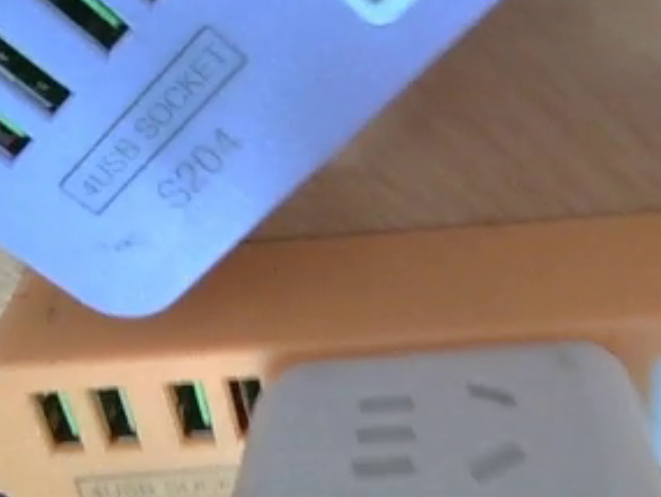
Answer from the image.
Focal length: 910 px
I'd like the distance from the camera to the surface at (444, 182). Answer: Approximately 15.8 cm
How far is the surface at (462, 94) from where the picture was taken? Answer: Approximately 15.0 cm
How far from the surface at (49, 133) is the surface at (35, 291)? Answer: Approximately 4.2 cm
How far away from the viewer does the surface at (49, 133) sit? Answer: Approximately 12.5 cm
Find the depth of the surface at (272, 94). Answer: Approximately 12.0 cm
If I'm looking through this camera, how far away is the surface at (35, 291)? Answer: Approximately 15.9 cm
